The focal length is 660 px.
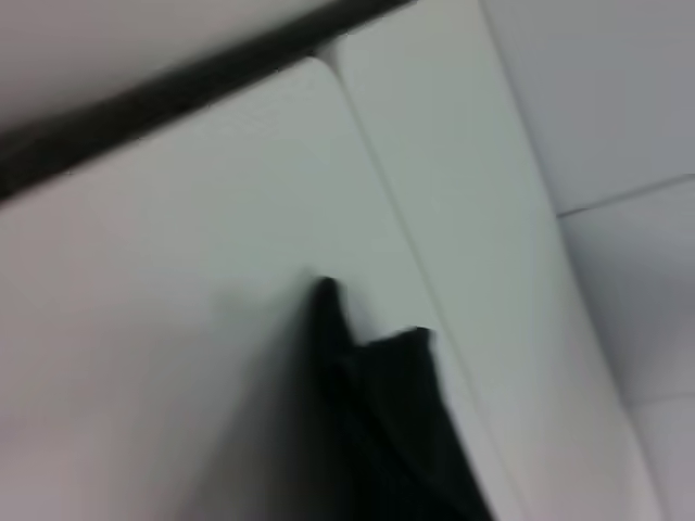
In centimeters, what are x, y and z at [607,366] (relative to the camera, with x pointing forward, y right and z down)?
(106.6, 42.8, 16.3)

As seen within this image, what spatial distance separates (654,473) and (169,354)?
113.6cm

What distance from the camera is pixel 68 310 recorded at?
0.646 ft

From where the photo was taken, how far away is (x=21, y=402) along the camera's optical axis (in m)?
0.177

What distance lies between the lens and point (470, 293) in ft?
1.776

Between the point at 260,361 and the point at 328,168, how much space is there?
0.140m

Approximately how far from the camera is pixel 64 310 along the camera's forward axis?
0.195 meters

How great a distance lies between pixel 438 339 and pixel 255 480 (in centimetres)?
22.6

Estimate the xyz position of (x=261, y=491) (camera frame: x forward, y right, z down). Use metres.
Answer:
(0.248, -0.029, 0.085)

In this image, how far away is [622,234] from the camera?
3.369 feet

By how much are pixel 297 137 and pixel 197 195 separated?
3.89 inches

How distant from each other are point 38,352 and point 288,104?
205 mm

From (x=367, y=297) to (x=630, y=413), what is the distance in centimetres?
91.2

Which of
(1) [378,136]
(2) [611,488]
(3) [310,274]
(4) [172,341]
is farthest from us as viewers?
(2) [611,488]

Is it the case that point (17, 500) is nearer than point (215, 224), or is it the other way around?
point (17, 500)

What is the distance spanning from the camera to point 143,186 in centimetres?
23.9

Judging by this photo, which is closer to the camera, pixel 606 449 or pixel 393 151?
pixel 393 151

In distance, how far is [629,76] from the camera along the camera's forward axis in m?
0.935

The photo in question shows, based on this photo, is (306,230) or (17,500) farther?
(306,230)

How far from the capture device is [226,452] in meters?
0.237

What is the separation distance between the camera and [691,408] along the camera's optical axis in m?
1.078

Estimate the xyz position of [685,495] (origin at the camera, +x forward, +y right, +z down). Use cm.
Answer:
(112.9, 58.5, 39.2)

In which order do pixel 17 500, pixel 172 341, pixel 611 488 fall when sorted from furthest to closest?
pixel 611 488 > pixel 172 341 > pixel 17 500
